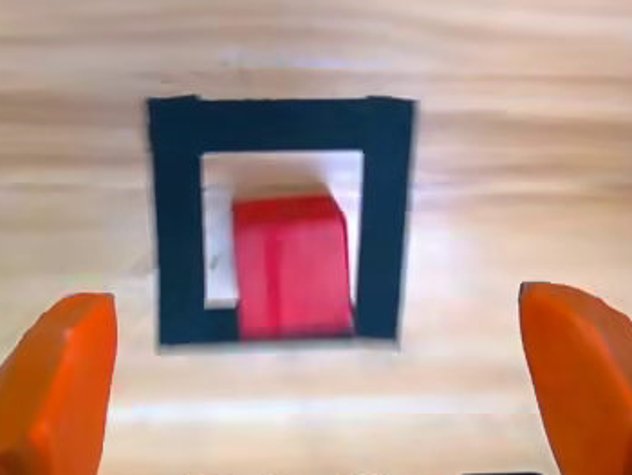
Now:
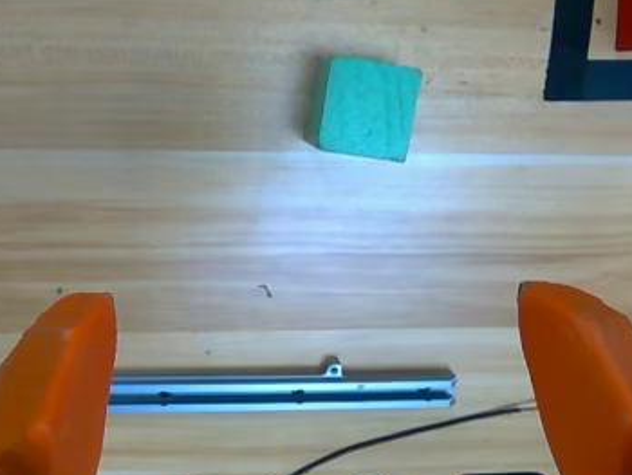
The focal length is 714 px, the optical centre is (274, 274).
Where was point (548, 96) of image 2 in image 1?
[161, 346]
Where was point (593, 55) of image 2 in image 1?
[209, 303]
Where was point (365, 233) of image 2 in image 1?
out of view
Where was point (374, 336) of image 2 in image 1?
out of view
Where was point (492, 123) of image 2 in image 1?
hidden
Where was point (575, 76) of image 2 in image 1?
[193, 323]
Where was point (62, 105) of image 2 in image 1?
out of view
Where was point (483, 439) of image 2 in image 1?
out of view
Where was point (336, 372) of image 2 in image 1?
out of view
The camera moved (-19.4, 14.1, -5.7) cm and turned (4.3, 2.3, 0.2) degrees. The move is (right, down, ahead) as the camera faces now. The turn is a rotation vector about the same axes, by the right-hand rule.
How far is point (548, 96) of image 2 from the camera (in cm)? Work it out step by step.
Match in image 1: (161, 346)
Lens distortion: small
Without the rotation = (161, 346) rotated by (-4.3, -2.3, -0.2) degrees = (130, 402)
Parallax in x = 130 - 548 = -418 px
Pixels from centre = 130 - 274 = -144 px
Depth = (focal length · move right - pixels from centre · move ahead) / parallax = (714 · (-19.4) - (-144) · (-5.7)) / (-418) = (-13851.6 - 820.8) / (-418) = -14672.4 / (-418) = 35.1 cm
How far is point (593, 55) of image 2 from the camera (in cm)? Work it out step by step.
Match in image 1: (209, 303)
Lens distortion: small
Without the rotation = (209, 303) rotated by (-4.3, -2.3, -0.2) degrees = (180, 357)
Parallax in x = 180 - 593 = -413 px
Pixels from centre = 180 - 274 = -94 px
Depth = (focal length · move right - pixels from centre · move ahead) / parallax = (714 · (-19.4) - (-94) · (-5.7)) / (-413) = (-13851.6 - 535.8) / (-413) = -14387.4 / (-413) = 34.8 cm
